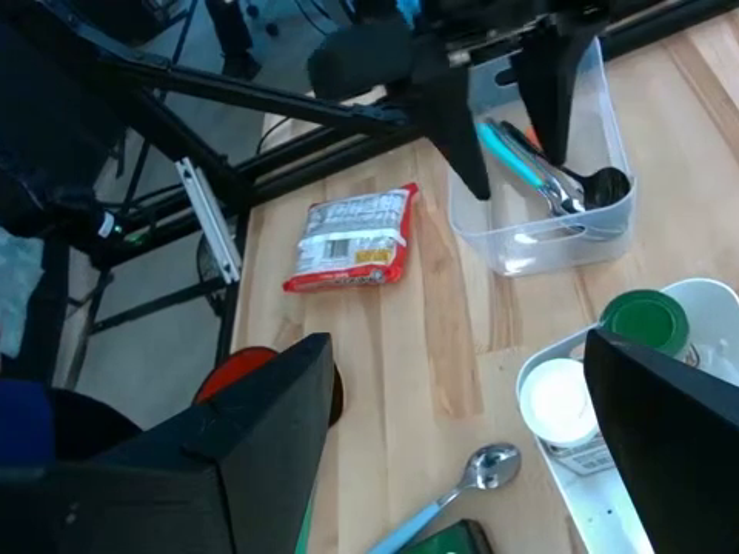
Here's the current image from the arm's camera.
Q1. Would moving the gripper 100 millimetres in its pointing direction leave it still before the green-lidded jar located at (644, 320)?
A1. Yes.

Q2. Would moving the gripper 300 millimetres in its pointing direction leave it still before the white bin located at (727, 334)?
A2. No.

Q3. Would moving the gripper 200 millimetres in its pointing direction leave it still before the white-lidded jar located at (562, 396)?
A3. No.

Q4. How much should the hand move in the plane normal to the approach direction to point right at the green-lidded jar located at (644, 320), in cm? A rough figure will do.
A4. 11 to the right / 6 down

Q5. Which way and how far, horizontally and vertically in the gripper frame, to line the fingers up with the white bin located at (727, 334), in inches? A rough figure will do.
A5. 7 to the right / 3 down

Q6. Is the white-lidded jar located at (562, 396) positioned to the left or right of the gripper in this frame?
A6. right

